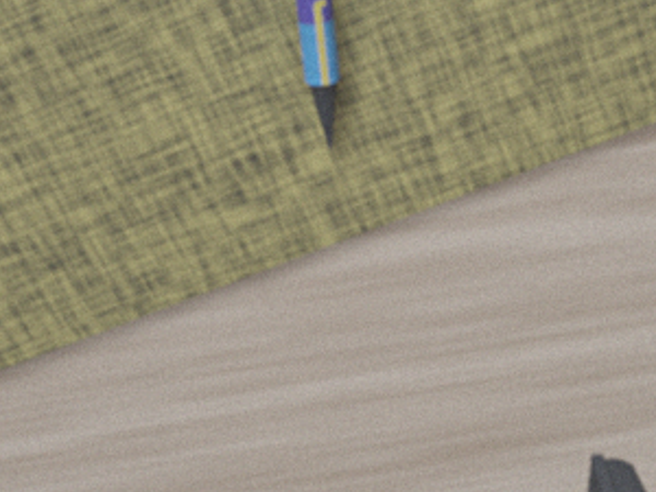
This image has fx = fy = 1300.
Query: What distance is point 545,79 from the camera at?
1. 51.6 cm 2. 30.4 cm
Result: 2
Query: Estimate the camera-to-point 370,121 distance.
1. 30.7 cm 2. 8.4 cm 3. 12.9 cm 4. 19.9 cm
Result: 1
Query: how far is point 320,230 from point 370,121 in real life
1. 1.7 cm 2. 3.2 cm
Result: 2
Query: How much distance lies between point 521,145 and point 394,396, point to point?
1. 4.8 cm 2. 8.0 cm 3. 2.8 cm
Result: 2
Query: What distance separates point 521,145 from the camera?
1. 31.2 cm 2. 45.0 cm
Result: 1
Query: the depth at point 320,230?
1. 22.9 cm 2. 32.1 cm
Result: 2
